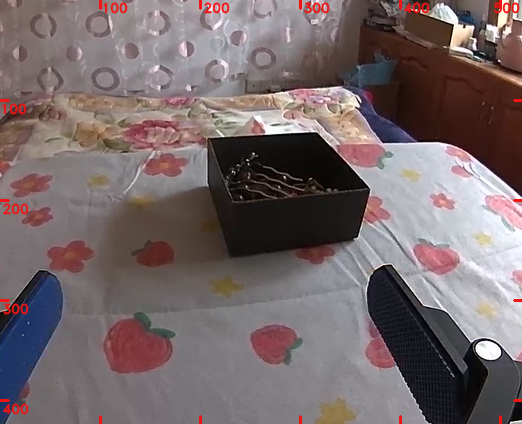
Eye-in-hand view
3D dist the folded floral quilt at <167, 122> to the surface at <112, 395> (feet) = 3.8
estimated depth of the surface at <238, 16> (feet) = 6.4
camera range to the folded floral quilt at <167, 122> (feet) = 4.2
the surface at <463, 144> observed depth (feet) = 5.1
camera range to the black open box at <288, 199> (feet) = 1.0
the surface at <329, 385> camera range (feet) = 0.8
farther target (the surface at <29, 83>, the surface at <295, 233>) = surface at <29, 83>
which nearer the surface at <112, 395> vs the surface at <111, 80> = surface at <112, 395>
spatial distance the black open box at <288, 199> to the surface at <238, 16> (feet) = 6.5
